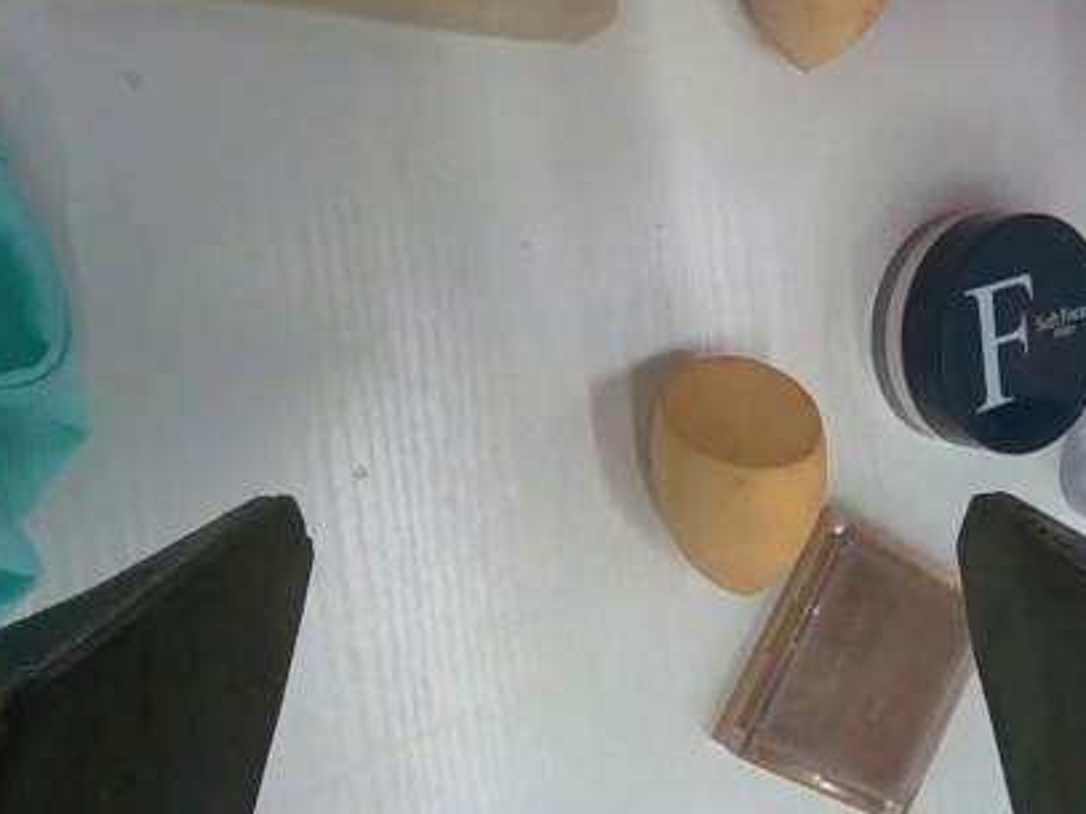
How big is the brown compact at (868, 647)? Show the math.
True span ~ 6.6 cm
Endpoints: (804, 786), (911, 556)
Span in pixels = sqrt((911 - 804)**2 + (786 - 556)**2) = 254 px
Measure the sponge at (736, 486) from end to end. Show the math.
True span ~ 5.4 cm
Endpoints: (736, 356), (736, 593)
Span in pixels = 593 - 356 = 237 px
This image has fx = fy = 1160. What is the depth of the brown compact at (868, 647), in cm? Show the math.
Depth = focal length * true span / span in pixels = 1160 * 6.6 / 254 = 30.1 cm
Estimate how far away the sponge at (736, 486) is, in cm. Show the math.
Depth = focal length * true span / span in pixels = 1160 * 5.4 / 237 = 26.4 cm
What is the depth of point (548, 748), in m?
0.269
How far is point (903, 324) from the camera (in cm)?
29.6
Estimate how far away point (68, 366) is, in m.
0.184
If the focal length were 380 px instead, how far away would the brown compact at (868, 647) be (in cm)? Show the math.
Depth = focal length * true span / span in pixels = 380 * 6.6 / 254 = 9.9 cm
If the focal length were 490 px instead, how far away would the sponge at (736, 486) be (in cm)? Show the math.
Depth = focal length * true span / span in pixels = 490 * 5.4 / 237 = 11.2 cm
